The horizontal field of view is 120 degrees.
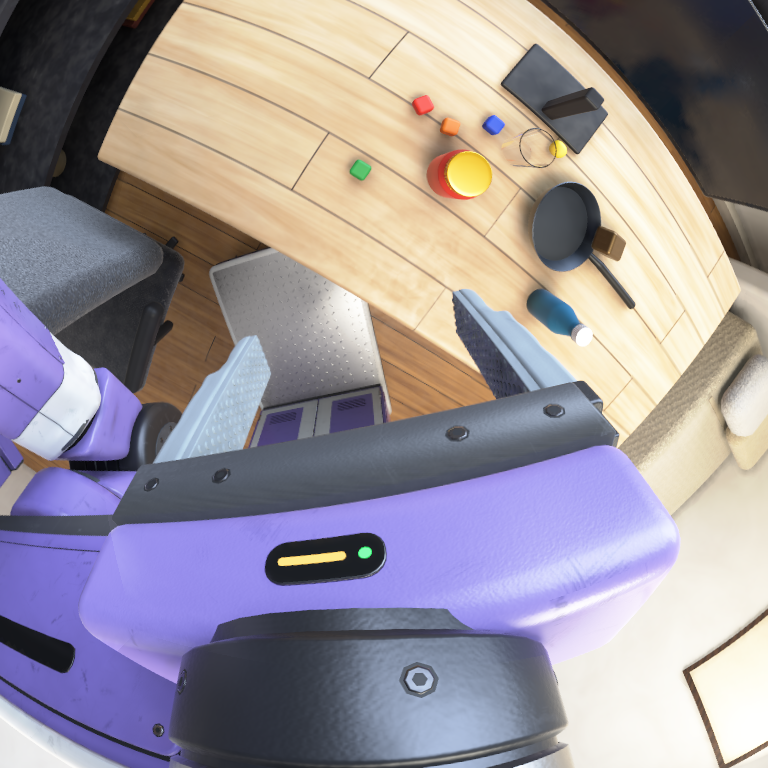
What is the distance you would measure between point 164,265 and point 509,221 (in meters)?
0.829

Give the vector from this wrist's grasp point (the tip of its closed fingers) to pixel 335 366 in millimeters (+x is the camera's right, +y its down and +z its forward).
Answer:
(-166, -39, 1165)

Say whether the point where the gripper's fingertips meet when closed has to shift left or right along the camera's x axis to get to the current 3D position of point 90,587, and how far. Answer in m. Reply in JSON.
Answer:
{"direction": "left", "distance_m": 0.043}

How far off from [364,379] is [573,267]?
0.907 m

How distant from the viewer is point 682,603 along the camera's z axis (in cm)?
119.6

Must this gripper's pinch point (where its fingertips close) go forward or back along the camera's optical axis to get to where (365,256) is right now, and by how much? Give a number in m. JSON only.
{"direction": "forward", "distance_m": 0.443}

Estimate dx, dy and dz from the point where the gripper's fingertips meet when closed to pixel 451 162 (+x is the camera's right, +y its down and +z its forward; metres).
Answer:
(0.107, -0.282, 0.255)

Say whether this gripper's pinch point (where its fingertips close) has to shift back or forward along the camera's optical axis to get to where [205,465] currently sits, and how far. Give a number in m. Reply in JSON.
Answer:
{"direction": "back", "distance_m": 0.108}

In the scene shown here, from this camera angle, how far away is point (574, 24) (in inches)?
10.67

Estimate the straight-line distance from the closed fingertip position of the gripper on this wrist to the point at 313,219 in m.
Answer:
0.490

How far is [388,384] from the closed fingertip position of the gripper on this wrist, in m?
1.443

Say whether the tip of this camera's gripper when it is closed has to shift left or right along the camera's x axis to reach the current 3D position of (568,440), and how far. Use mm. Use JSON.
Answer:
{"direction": "right", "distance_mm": 48}

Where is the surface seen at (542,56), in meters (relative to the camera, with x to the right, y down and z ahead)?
(0.285, -0.590, 0.426)

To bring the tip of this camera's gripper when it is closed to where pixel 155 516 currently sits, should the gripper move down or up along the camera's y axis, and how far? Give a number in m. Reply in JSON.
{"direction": "down", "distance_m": 0.054}

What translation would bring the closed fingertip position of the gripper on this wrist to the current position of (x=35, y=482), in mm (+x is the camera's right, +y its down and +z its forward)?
(-273, 107, 12)

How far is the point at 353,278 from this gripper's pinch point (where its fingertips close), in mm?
492

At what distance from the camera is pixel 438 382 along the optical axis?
164.0cm

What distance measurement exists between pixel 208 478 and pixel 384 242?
0.609 metres

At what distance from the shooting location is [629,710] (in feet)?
3.435

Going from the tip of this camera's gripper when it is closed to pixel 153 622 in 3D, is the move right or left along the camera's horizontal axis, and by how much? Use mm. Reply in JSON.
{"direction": "left", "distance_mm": 24}
